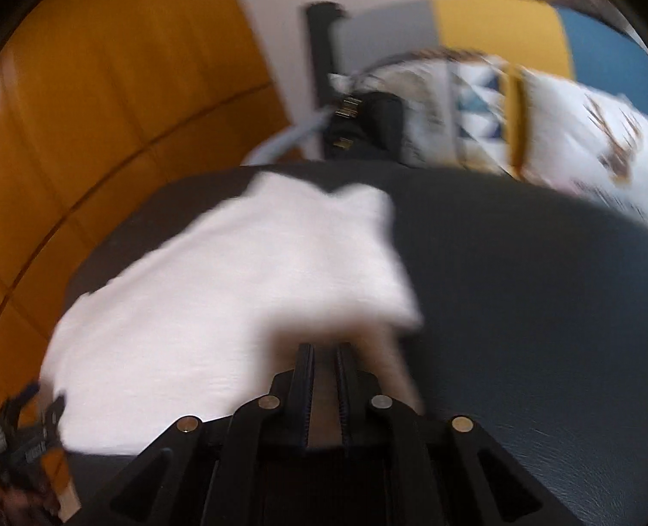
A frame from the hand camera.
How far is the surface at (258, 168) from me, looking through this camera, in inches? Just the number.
20.7
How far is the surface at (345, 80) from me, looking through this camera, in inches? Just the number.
28.8
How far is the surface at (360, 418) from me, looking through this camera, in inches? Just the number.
2.7
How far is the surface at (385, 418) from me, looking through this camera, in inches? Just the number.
2.6
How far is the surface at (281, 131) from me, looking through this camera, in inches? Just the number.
52.4
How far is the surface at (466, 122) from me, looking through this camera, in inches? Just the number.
20.7
